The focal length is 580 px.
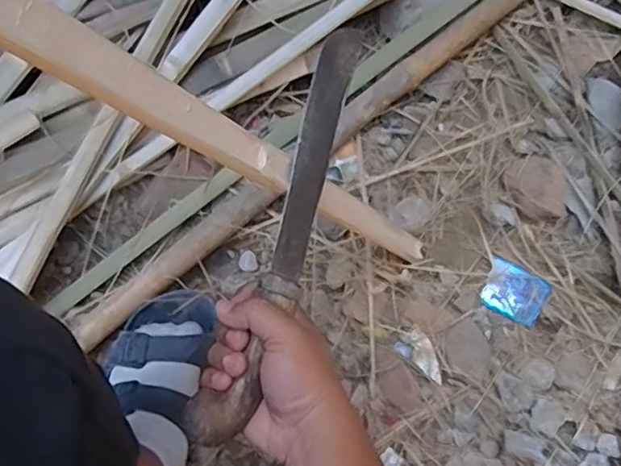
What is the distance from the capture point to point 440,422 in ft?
2.178

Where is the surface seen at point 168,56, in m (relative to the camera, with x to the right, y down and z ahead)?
(-0.171, -0.214, 0.705)

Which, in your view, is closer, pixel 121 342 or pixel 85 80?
pixel 85 80

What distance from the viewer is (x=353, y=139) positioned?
74.6 cm

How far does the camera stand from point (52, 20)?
0.856ft

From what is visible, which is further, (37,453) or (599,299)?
(599,299)

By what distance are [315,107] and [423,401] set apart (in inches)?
15.03

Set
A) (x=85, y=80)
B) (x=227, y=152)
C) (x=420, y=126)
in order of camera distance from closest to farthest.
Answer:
1. (x=85, y=80)
2. (x=227, y=152)
3. (x=420, y=126)

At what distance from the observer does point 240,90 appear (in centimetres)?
71.5

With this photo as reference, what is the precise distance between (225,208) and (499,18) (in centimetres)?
42.7

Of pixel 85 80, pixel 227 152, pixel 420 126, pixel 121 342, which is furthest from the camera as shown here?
pixel 420 126

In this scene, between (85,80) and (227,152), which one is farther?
(227,152)

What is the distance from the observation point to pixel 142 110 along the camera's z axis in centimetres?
32.6

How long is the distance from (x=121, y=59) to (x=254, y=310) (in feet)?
0.595

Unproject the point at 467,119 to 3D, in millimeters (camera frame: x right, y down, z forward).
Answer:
(205, -148, 761)

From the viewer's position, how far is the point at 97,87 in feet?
0.979

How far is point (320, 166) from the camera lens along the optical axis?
456mm

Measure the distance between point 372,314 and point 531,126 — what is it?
0.325m

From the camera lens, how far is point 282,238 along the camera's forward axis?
437 mm

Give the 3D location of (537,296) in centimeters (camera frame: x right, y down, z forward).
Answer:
(27.2, 7.6, 69.9)

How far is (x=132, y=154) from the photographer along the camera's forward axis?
709 mm

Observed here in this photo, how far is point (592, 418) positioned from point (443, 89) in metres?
0.440

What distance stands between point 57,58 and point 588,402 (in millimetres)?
644
